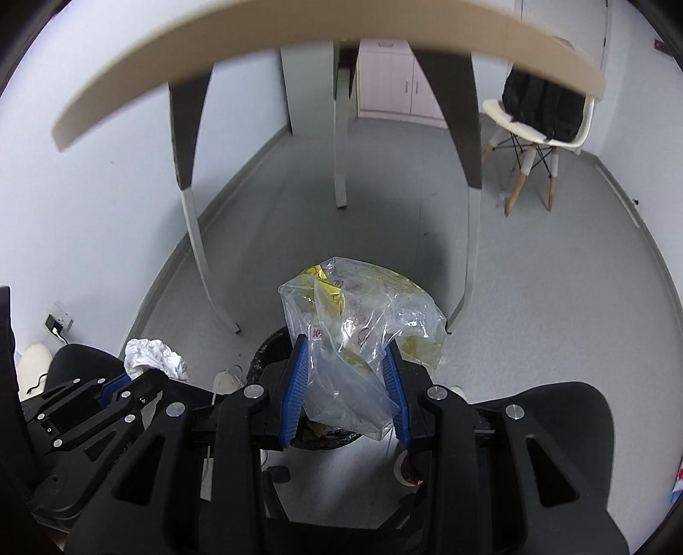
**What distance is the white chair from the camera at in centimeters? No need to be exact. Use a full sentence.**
In this image, the depth of the white chair is roughly 74 cm.

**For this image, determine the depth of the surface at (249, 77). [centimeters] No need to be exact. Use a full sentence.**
Seen from the camera, the surface at (249, 77) lies at a depth of 101 cm.

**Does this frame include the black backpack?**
yes

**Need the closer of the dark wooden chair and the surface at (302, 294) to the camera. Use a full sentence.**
I can't spot any dark wooden chair.

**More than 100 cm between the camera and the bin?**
no

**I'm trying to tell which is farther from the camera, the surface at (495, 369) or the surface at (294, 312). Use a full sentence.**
Comparing the surface at (294, 312) and the surface at (495, 369), the more distant object is the surface at (495, 369).

